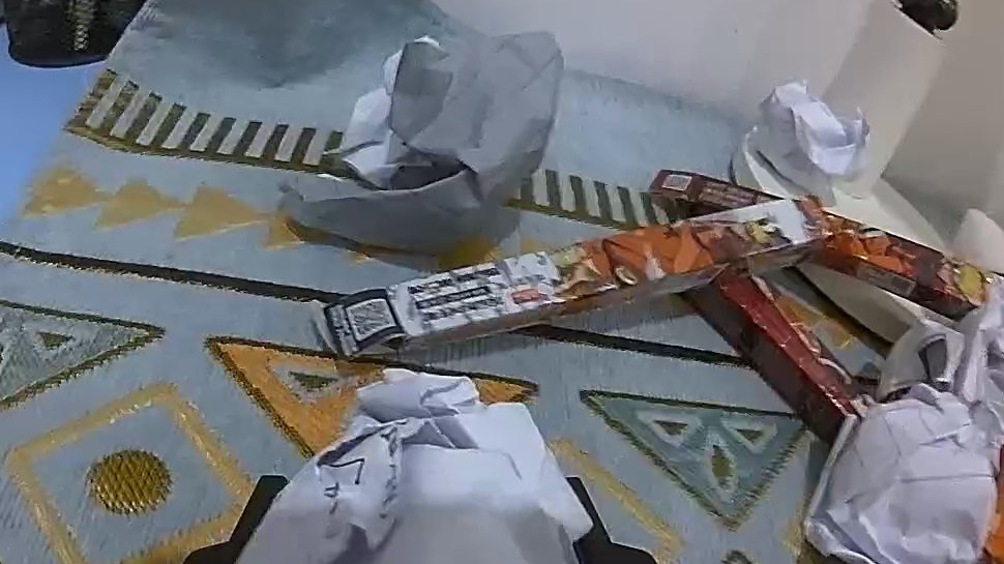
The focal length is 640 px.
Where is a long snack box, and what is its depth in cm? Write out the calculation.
Position in the image: (672, 258)
Opposite edges: (568, 246), (582, 311)
Apparent size = √((582 − 568)² + (311 − 246)²) = 66 px
Actual size ≈ 1.8 cm
Depth = focal length × actual size ÷ apparent size = 640 × 1.8 ÷ 66 = 17.5 cm
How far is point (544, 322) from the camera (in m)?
0.181
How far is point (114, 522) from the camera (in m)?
0.120
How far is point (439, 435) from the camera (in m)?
0.094
